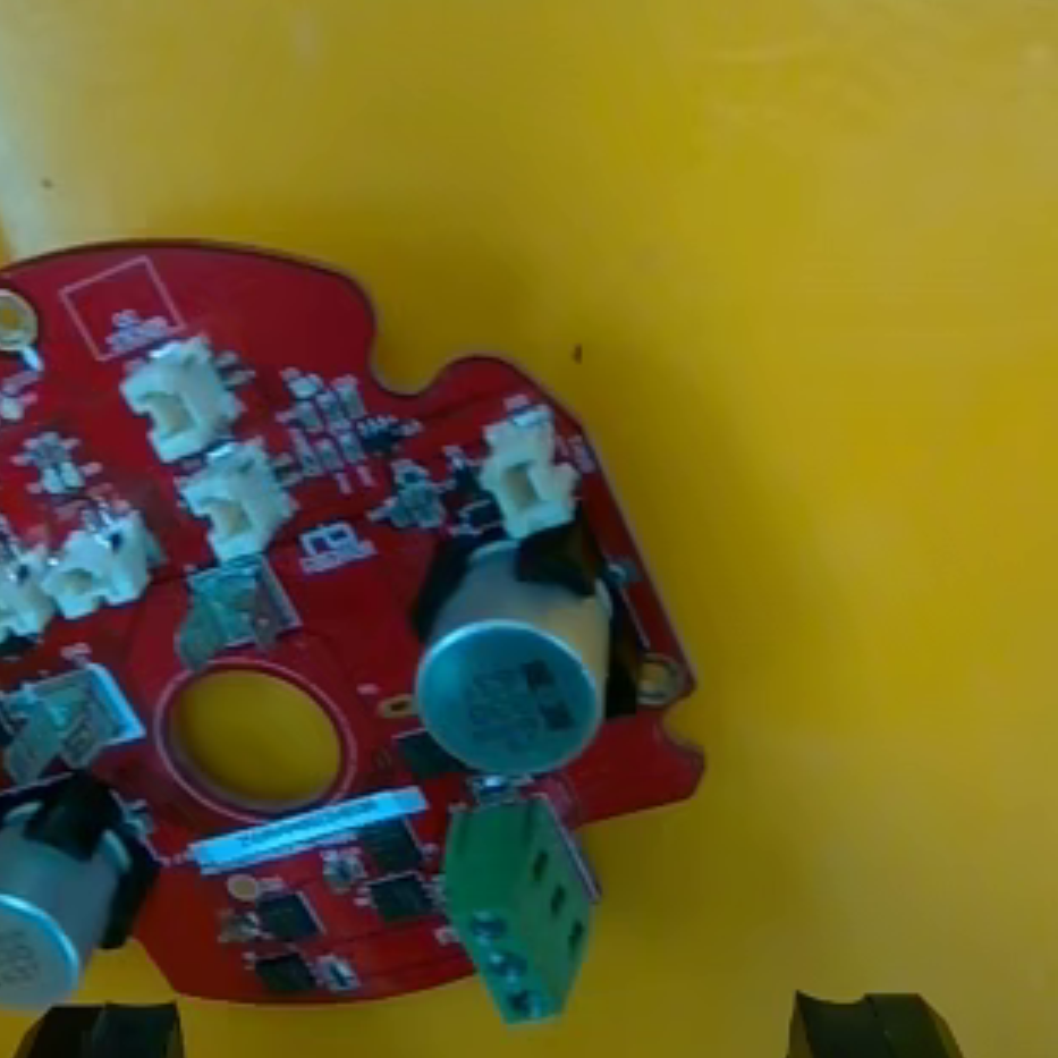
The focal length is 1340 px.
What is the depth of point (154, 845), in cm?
14.6
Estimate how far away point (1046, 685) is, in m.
0.129
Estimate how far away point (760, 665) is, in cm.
13.3
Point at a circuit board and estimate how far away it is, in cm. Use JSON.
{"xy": [93, 494], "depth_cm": 12.8}
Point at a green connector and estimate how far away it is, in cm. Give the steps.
Pixel: (518, 896)
Edge pixels: (486, 806), (555, 1012)
Size in pixels = √((555 - 486)² + (1012 - 806)²) = 217 px
Real size ≈ 2.1 cm
Depth = focal length · real size / size in pixels = 1340 · 2.1 / 217 = 13.0 cm
